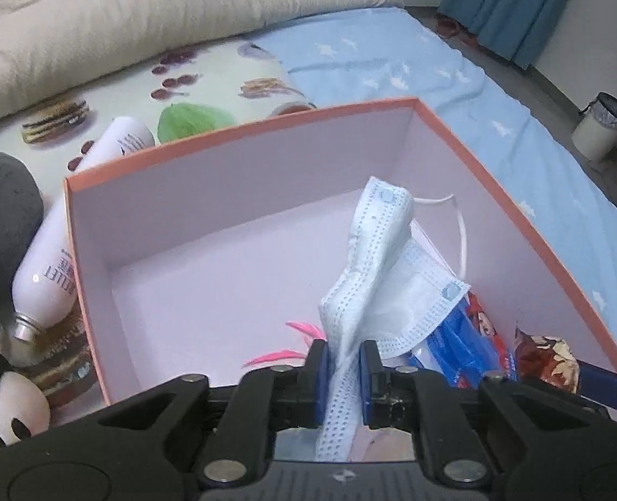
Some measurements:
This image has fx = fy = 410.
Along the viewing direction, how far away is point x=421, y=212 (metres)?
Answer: Around 0.398 metres.
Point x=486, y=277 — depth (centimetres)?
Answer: It's 33.7 centimetres away.
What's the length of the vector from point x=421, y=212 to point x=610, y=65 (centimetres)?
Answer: Roughly 194.2 centimetres.
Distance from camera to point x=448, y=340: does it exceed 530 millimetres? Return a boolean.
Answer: false
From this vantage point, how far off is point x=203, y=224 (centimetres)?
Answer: Its depth is about 35.2 centimetres.
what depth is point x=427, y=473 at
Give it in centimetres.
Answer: About 5.8 centimetres from the camera.
